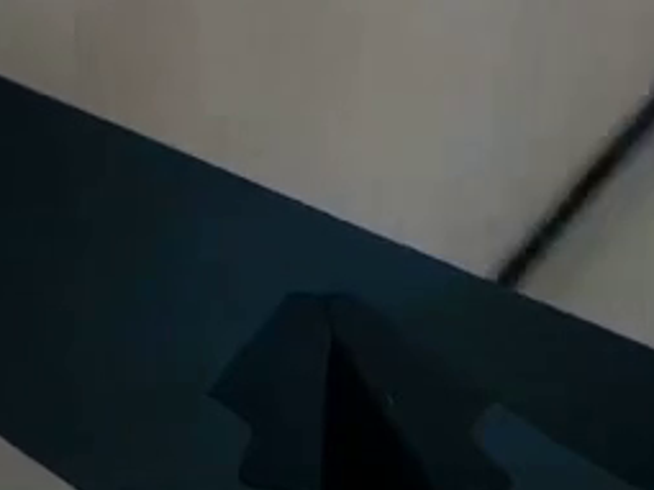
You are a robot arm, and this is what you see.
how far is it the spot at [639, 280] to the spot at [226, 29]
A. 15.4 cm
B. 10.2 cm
B
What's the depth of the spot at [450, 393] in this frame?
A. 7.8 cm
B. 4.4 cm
A
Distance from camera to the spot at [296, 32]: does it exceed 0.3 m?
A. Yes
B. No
B
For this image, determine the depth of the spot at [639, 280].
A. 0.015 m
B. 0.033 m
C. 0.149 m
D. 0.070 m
C
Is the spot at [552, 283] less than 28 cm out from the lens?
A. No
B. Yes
B
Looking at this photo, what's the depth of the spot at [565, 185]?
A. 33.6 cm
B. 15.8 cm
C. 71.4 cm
B
